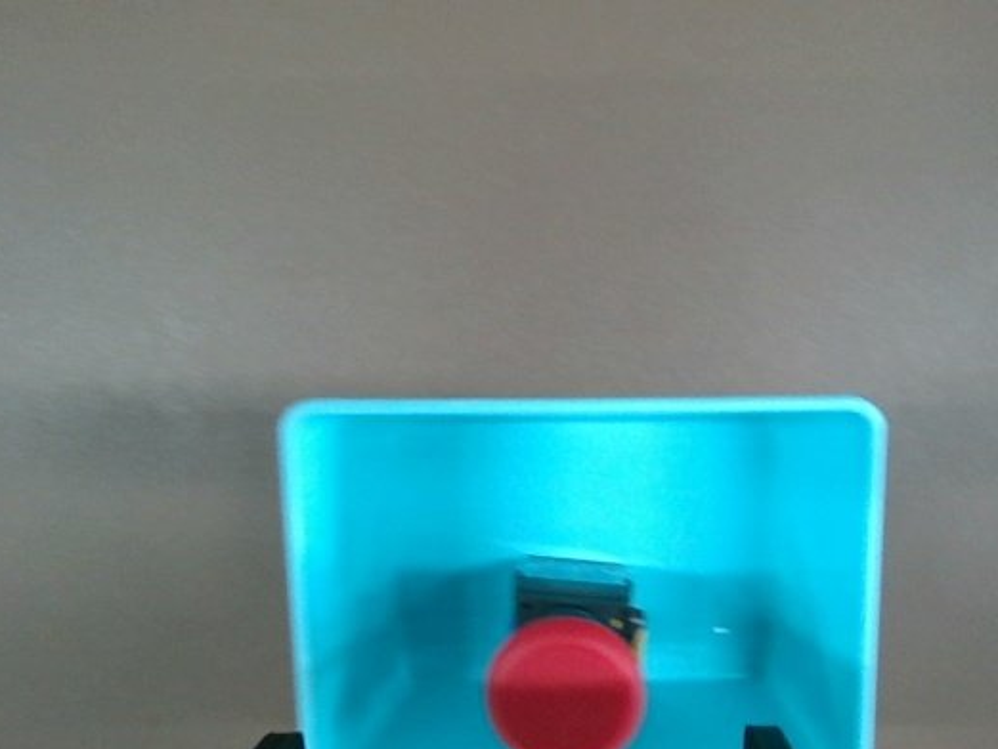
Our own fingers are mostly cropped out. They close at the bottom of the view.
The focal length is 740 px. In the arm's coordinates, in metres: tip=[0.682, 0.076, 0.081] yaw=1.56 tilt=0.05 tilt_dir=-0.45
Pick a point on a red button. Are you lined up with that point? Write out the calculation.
Red button: at (566, 688)
Where the gripper would land: (536, 701)
Error right in the picture ≈ 0.008 m
Error up in the picture ≈ 0.004 m
Picture right, in the arm's axes = (cos(yaw), sin(yaw)) = (cos(1.56), sin(1.56)) = (0.011, 1.000)
Picture up, in the arm's axes = (-sin(yaw), cos(yaw)) = (-1.000, 0.011)
Move = error right × picture right + error up × picture up = 0.008 × (0.011, 1.000) + 0.004 × (-1.000, 0.011) = (-0.004, 0.008) m
Target = tip + move = (0.682, 0.076) + (-0.004, 0.008) = (0.678, 0.084) m
Length of the move = √((-0.004)² + 0.008²) = 0.009 m
Lined up (within 0.02 m)? 0.009 < 0.02, so yes
